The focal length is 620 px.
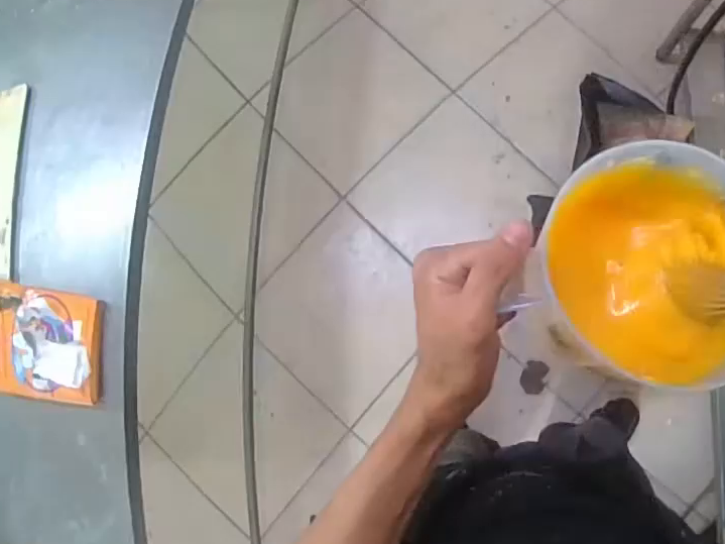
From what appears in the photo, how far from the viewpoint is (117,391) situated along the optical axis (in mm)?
718

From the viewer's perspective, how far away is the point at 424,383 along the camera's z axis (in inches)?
14.07

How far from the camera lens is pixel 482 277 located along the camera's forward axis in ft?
1.078

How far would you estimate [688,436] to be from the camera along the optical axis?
1297mm

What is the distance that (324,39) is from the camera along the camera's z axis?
5.160ft

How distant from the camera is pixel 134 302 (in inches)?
30.20

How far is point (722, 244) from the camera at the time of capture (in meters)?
0.354

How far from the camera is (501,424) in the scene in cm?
147.7
